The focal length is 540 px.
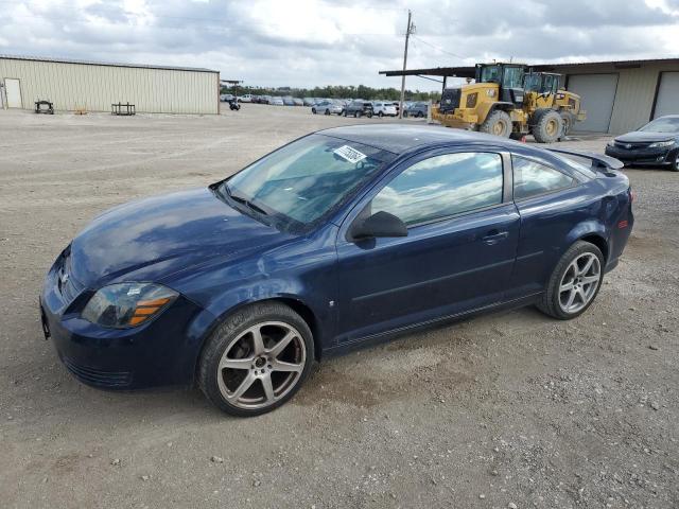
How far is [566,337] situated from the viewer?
4207 mm

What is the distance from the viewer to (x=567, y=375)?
3654 mm

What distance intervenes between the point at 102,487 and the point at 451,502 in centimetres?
163

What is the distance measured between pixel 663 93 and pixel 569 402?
28.3m

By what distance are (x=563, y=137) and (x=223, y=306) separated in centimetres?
2233

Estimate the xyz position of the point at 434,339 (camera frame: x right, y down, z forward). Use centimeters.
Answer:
(72, 65, 409)

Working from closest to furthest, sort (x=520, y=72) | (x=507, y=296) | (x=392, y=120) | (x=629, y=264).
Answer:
(x=507, y=296)
(x=629, y=264)
(x=520, y=72)
(x=392, y=120)

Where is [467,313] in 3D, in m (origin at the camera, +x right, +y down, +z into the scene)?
(0.90, 0.42, 3.79)

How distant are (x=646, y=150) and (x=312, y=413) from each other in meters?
13.3

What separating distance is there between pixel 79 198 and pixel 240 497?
7.23 metres

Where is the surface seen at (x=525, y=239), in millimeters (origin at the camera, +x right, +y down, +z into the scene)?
(1349, -111, 3896)

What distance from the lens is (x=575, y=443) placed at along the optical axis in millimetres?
2957

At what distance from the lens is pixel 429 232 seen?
3.43 m

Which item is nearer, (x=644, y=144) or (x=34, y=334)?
(x=34, y=334)

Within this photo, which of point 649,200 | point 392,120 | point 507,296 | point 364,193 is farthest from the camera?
point 392,120

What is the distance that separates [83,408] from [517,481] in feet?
7.85

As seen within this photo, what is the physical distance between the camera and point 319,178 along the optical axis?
11.9 feet

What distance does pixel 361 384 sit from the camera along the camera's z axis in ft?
11.3

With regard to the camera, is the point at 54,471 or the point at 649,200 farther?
the point at 649,200

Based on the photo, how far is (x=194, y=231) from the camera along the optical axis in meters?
3.24

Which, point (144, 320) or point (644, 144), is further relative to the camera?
point (644, 144)

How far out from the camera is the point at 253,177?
13.6 ft

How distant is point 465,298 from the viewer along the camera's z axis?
3.74 metres
